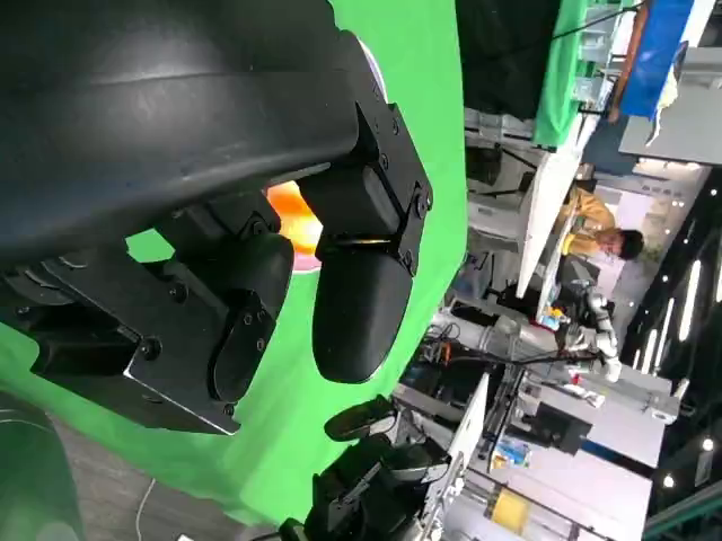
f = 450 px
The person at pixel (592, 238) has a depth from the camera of 268.0 centimeters.
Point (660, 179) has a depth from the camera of 403.9 centimeters.
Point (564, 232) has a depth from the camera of 255.8 centimeters.
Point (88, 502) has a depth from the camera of 113.2 centimeters.
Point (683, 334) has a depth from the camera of 380.3 centimeters.
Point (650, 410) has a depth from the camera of 270.3 centimeters.
